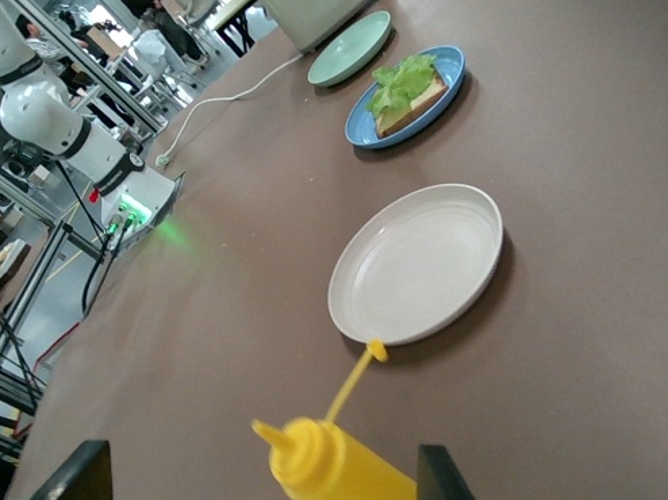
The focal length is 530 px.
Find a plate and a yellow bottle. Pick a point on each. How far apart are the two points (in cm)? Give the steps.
Plate: pixel (422, 261), depth ~ 54.4 cm
Yellow bottle: pixel (322, 468), depth ~ 28.2 cm
Difference across the image ~ 16.0 cm
Depth difference = 54.4 - 28.2 = 26.2 cm
Total distance = sqrt(difference across the image**2 + depth difference**2) = sqrt(16.0**2 + 26.2**2) = 30.7 cm
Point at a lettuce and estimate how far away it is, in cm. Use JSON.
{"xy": [403, 80], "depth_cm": 75.1}
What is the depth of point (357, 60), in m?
0.975
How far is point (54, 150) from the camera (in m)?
1.143
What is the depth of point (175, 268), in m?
0.981
